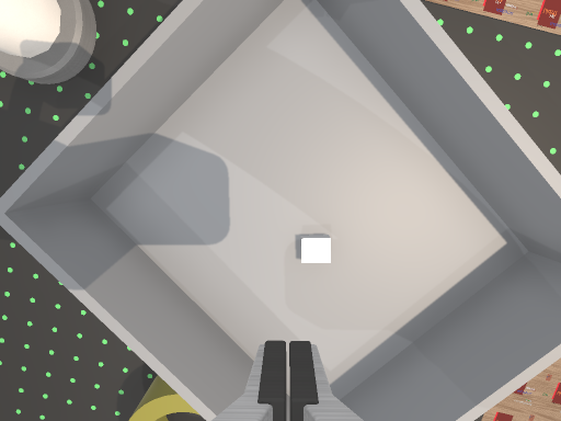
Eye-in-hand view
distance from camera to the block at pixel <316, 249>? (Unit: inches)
Close to 10.1 in.
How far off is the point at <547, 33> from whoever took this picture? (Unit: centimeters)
Looks like 24.0 cm.
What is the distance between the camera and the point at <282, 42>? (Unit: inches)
The point at <282, 42> sits about 9.6 in away.
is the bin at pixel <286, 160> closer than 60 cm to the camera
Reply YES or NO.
YES
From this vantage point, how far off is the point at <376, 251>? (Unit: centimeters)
Maybe 26.7 cm.
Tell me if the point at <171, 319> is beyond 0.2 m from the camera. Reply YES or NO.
YES
